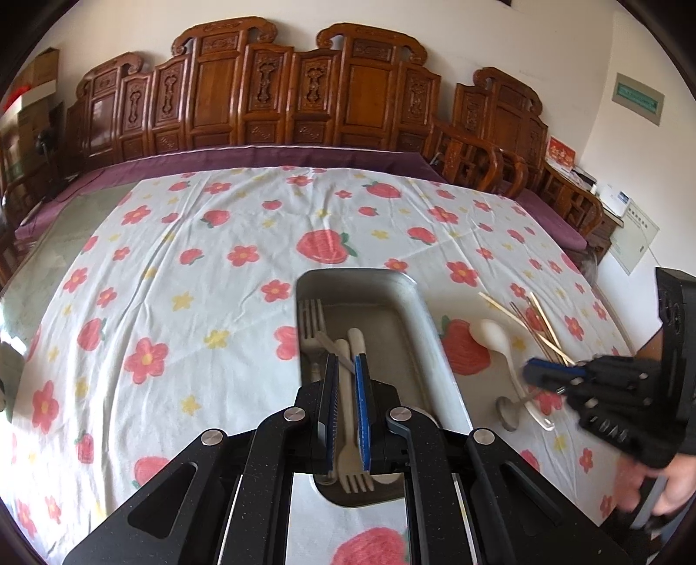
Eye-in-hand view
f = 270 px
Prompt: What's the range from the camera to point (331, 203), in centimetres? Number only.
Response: 46.3

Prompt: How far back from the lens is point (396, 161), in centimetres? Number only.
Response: 100.2

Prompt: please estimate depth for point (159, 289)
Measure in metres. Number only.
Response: 0.278

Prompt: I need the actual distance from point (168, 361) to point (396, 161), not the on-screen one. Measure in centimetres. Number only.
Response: 107.2

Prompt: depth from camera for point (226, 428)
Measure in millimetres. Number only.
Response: 192

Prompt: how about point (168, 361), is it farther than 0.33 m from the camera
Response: No.

